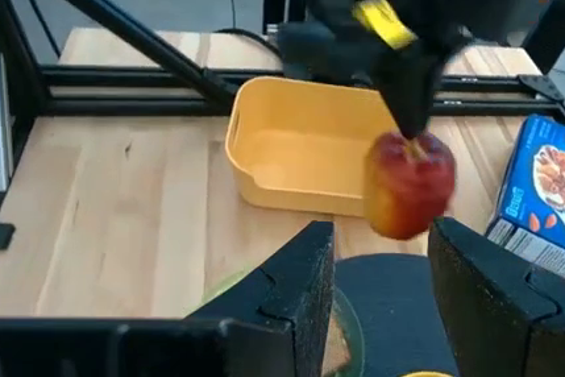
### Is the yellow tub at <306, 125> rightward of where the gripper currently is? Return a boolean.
false

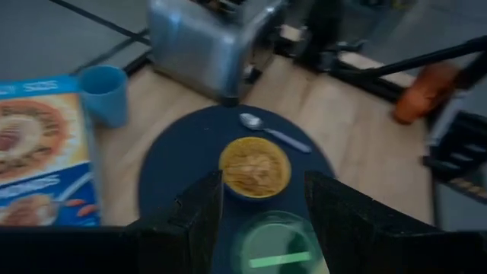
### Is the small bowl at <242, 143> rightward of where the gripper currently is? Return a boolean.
false

